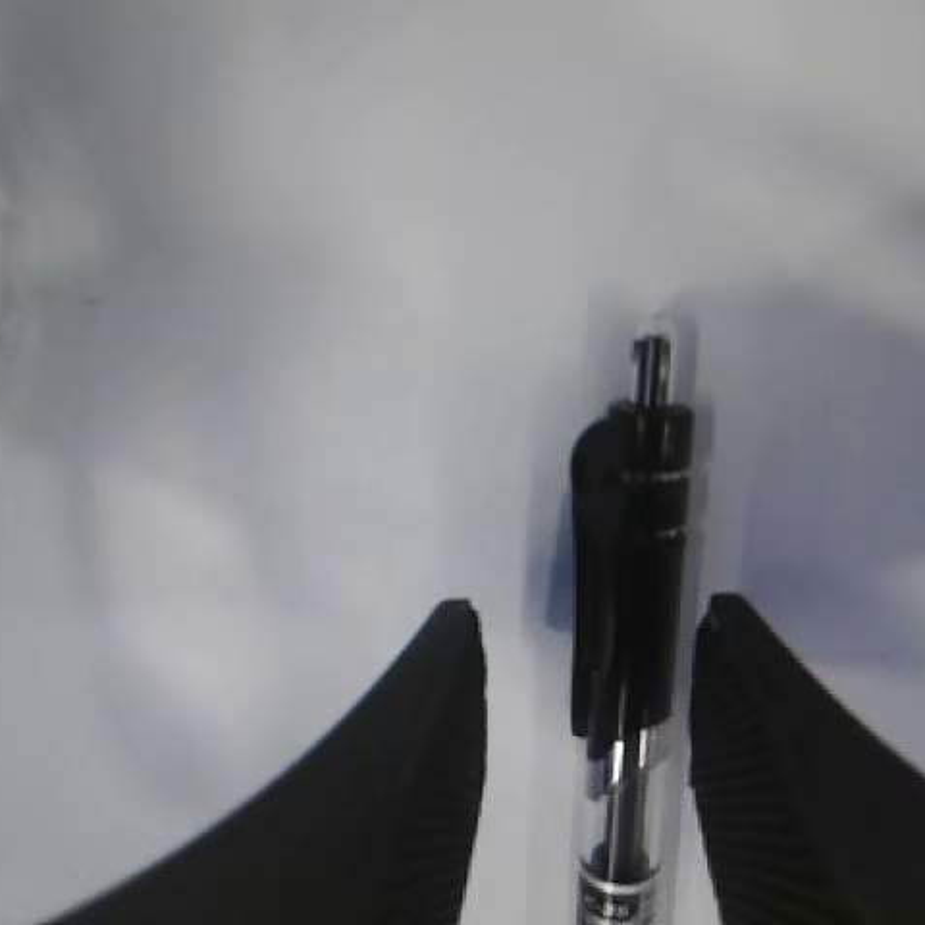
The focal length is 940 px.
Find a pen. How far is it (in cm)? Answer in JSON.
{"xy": [633, 457], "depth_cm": 12.0}
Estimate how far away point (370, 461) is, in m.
0.138
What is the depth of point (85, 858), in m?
0.164
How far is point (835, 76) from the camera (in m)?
0.116
